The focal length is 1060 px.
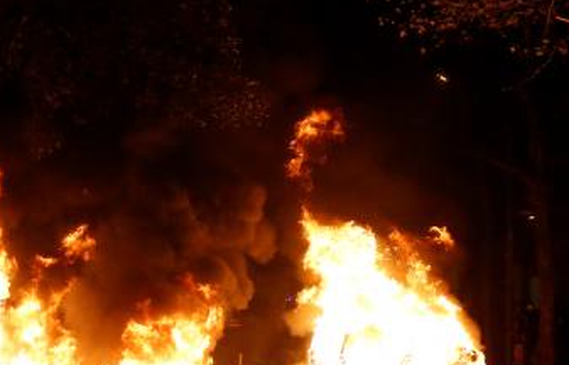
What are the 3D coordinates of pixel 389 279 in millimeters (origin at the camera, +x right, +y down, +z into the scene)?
(2567, 2365, 26231)

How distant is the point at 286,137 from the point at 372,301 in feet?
19.8

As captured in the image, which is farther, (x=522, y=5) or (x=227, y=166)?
(x=227, y=166)

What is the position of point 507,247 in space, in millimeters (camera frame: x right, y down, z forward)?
(6177, 1787, 29591)

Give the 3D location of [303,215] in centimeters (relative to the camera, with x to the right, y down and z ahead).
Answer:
(50, 87, 2837)

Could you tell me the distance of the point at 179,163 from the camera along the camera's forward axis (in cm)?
2804

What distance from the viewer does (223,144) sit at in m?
29.0

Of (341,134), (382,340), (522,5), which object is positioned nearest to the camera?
(522,5)

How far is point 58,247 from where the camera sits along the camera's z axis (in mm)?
26245

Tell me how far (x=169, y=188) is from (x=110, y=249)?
2.09 metres

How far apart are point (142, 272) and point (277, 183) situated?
6055 millimetres

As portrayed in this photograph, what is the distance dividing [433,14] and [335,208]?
8.44 meters

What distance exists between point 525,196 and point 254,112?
16.2 meters

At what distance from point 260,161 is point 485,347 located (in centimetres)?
915

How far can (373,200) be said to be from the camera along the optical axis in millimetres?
29555

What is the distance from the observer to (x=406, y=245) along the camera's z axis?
2693 cm

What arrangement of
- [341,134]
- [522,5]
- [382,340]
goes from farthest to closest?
1. [341,134]
2. [382,340]
3. [522,5]

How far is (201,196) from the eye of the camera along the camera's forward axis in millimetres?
27693

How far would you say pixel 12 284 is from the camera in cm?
2486

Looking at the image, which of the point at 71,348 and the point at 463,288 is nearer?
the point at 71,348

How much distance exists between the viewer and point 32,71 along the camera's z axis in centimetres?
2290

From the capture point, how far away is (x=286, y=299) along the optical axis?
1269 inches

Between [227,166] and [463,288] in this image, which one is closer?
[227,166]
